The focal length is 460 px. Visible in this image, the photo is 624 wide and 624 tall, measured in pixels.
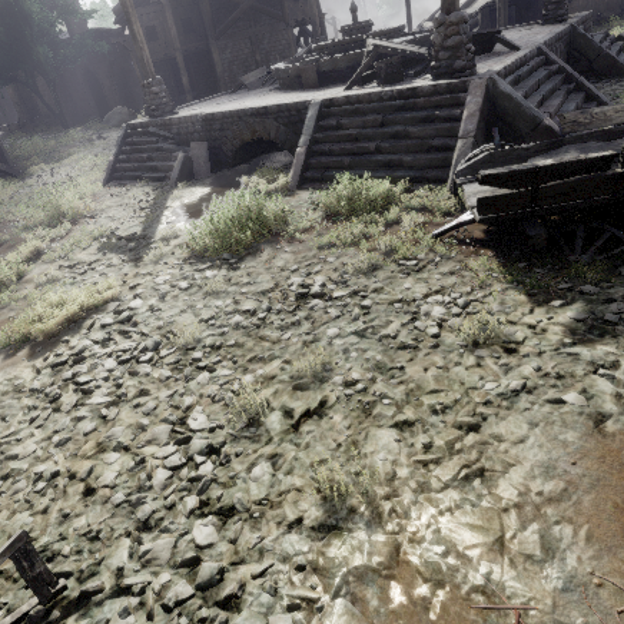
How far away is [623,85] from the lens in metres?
11.9

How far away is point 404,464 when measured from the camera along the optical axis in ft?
11.9

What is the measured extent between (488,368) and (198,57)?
1338 inches

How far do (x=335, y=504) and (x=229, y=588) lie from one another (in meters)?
0.87

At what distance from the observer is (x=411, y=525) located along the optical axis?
3.23 m

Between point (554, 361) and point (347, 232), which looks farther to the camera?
point (347, 232)

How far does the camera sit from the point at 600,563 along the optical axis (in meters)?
2.86

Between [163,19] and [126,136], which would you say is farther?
[163,19]

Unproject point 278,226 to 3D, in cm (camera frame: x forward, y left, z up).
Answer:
(793, 60, 153)

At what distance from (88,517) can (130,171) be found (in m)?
12.8

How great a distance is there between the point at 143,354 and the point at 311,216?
4091mm

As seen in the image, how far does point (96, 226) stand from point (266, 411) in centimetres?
757

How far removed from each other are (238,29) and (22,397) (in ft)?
93.0

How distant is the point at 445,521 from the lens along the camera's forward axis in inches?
126

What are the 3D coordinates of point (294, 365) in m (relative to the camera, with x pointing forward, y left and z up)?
(4.69, 0.19, -0.51)

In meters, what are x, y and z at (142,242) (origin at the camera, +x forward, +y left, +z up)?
(8.98, 3.43, 1.43)

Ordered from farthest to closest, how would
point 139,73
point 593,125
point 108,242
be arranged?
1. point 139,73
2. point 108,242
3. point 593,125

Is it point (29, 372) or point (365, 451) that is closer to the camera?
point (365, 451)

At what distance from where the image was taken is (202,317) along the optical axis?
19.8 ft

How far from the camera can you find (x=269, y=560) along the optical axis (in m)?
3.19

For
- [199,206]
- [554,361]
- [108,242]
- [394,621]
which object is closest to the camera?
[394,621]

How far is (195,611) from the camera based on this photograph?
302cm

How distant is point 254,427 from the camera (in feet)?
13.8
